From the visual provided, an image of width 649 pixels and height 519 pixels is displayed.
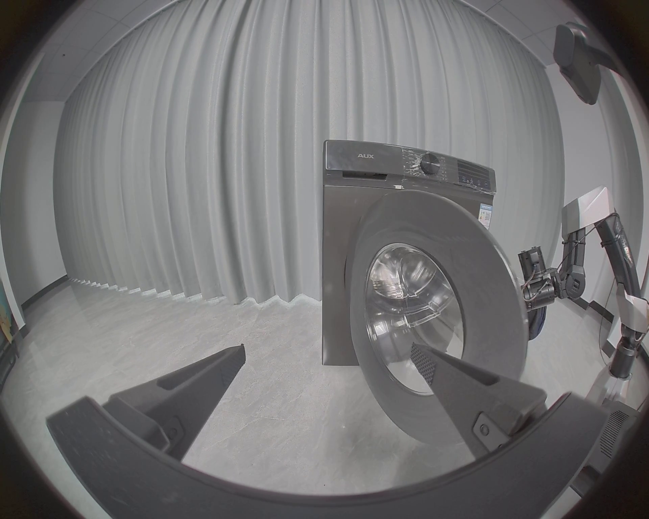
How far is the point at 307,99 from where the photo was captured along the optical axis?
2.468 ft

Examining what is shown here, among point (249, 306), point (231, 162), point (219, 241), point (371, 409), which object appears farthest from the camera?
point (249, 306)

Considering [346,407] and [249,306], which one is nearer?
[346,407]

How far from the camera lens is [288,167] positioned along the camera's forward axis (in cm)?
90.6

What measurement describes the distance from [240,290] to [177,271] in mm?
541

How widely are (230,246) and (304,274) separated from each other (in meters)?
0.502

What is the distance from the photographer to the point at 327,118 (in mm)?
819

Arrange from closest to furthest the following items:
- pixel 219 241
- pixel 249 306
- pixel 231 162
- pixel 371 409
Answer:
pixel 371 409 → pixel 231 162 → pixel 219 241 → pixel 249 306

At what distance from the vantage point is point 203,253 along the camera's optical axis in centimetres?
102.7

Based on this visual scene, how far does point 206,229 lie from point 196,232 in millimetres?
65

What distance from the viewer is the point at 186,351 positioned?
68.9 cm

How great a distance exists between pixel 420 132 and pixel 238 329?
1.528m

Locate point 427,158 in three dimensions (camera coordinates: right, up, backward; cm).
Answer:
(28.4, 27.7, -39.9)

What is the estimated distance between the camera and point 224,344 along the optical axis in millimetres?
779

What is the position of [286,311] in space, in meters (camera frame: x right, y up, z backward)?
(-0.239, -0.333, -1.082)

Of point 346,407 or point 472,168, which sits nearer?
point 472,168

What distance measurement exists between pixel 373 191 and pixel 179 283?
1450 mm

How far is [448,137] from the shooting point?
79.7 centimetres

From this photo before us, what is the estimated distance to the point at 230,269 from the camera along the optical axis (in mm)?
1039

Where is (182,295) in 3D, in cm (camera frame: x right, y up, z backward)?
(-111.7, -28.6, -114.7)

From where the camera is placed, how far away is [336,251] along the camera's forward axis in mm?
509

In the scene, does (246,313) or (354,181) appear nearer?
(354,181)

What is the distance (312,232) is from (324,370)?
0.716 metres
